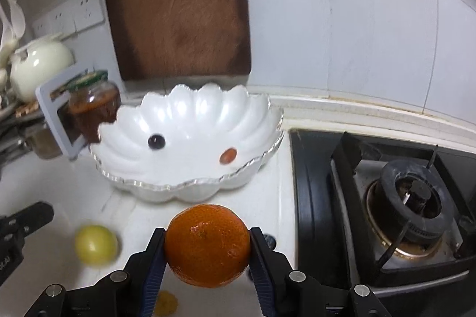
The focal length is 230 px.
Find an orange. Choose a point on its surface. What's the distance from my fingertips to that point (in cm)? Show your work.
Where the fingertips would meet: at (209, 234), depth ~ 12.9 cm
Orange: at (207, 247), depth ~ 9.7 cm
Ahead = object depth - fingertip depth = 9.7 - 12.9 = -3.2 cm
Right of the fingertips ~ -0.1 cm
Down from the fingertips ~ -0.3 cm
Total distance = sqrt(ahead**2 + right**2 + down**2) = sqrt((-3.2)**2 + (-0.1)**2 + (-0.3)**2) = 3.2 cm
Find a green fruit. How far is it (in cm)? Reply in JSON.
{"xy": [96, 243], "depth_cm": 19.8}
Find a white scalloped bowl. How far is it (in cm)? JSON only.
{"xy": [199, 124], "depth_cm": 41.3}
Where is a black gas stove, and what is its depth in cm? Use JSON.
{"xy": [370, 192], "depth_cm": 23.8}
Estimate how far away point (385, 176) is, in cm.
20.4
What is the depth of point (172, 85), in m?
0.446
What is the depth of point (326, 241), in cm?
21.1
